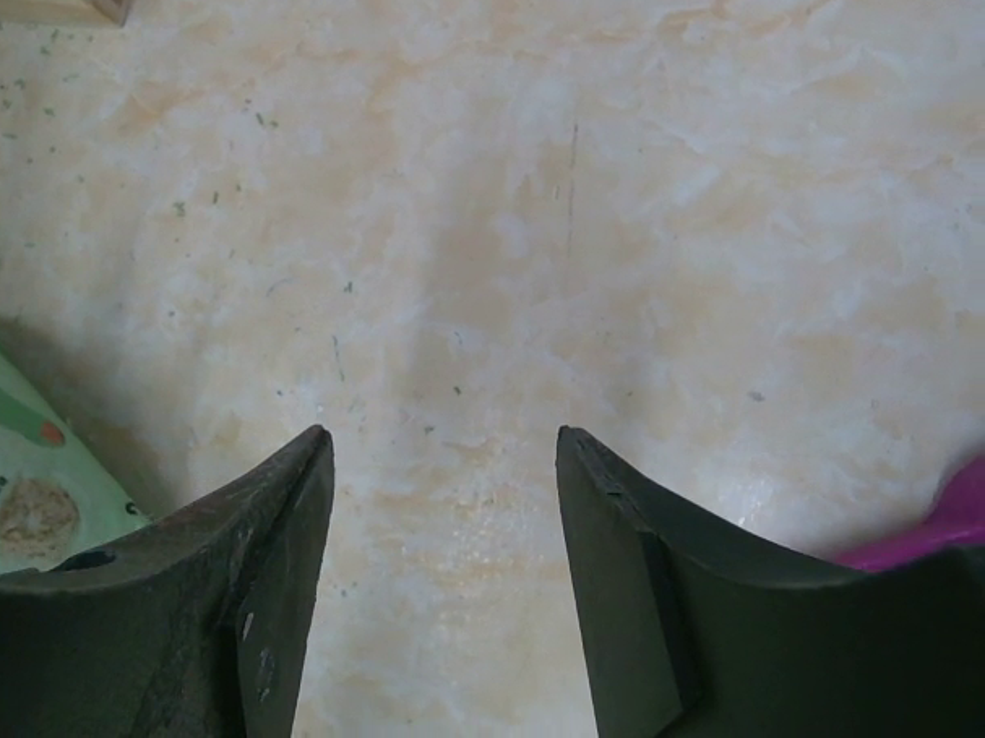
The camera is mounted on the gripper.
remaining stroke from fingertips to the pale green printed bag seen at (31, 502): 5.0 cm.
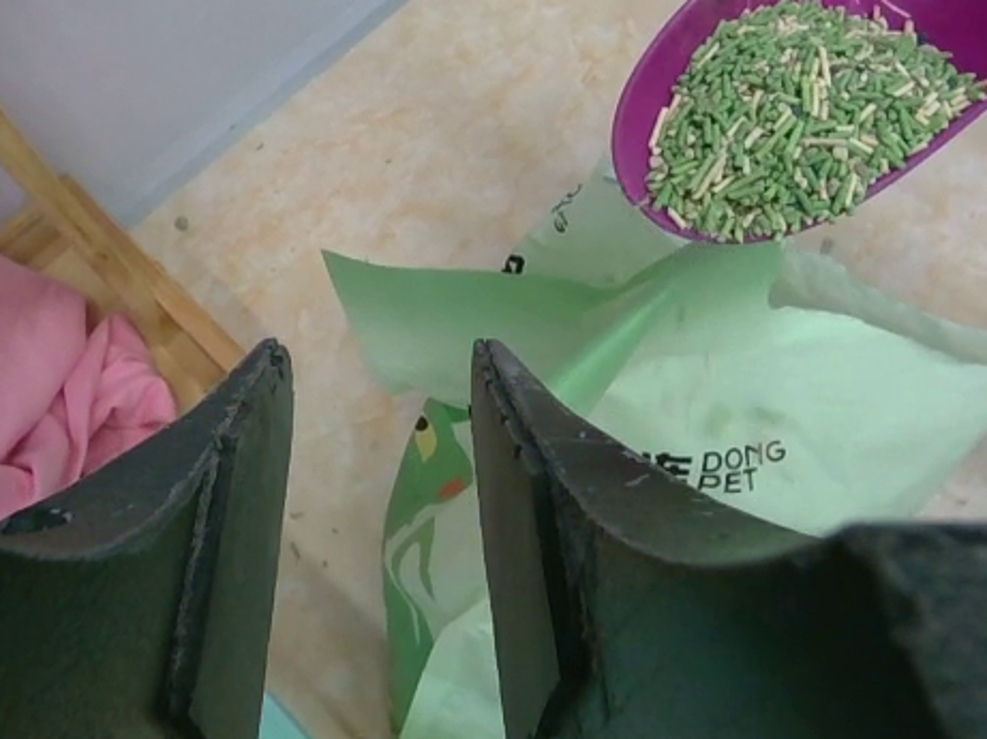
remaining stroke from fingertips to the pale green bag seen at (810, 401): 5.1 cm.
